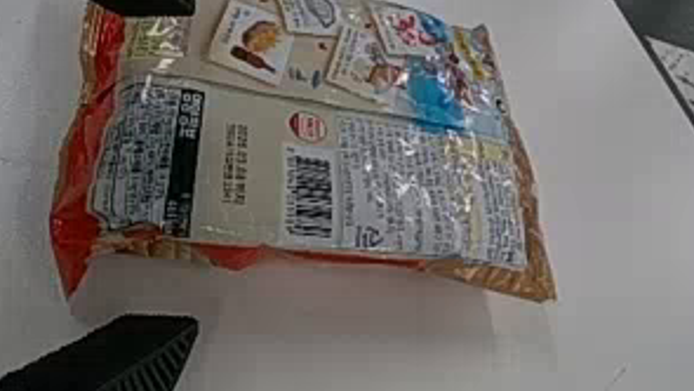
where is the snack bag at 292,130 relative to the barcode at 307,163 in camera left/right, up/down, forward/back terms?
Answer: left 0.6 cm; up 1.3 cm; forward 0.5 cm
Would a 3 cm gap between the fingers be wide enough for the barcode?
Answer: yes
